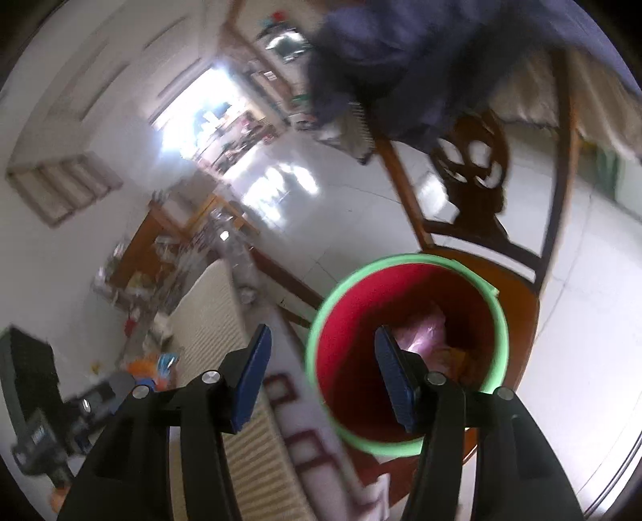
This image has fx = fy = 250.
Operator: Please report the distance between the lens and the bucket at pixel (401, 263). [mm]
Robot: 329 millimetres
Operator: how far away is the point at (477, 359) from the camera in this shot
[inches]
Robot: 12.3 inches
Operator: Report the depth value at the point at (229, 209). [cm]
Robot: 207.4 centimetres
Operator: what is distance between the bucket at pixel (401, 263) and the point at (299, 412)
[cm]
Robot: 23.1 centimetres
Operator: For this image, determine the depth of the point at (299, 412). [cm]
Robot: 21.0 centimetres
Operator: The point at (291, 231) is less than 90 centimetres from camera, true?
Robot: no
